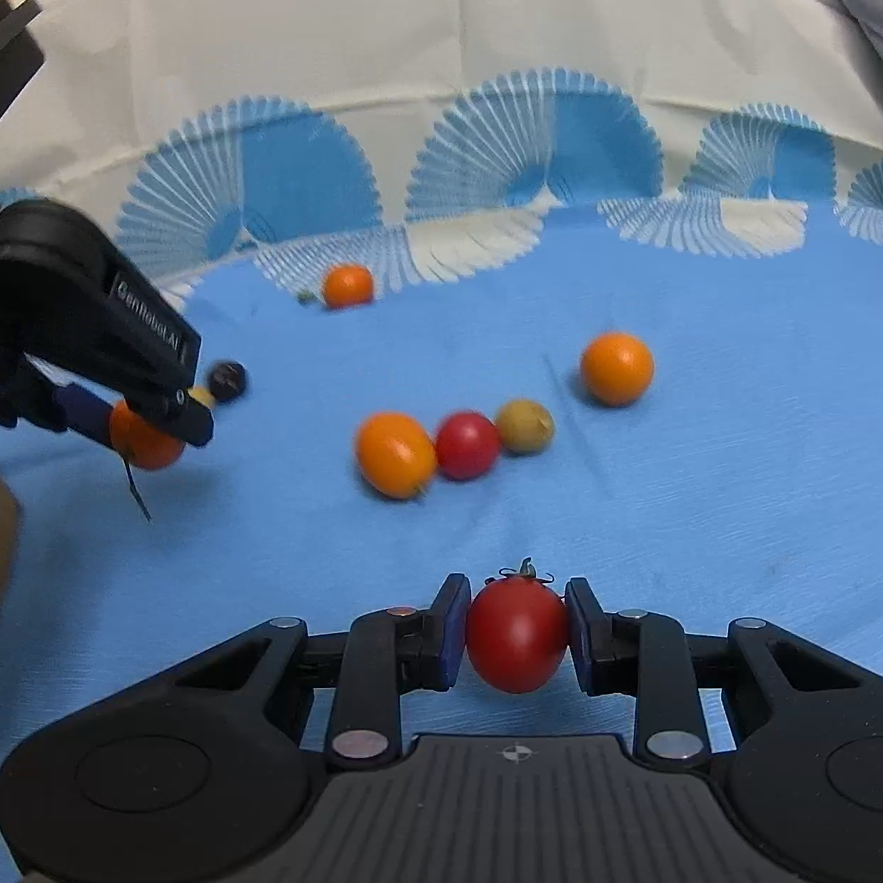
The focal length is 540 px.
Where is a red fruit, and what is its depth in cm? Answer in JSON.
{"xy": [517, 623], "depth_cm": 12.1}
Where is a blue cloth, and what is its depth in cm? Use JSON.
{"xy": [854, 452], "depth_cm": 24.3}
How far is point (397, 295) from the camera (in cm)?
36.8
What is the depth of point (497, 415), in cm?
25.4
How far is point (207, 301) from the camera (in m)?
0.368
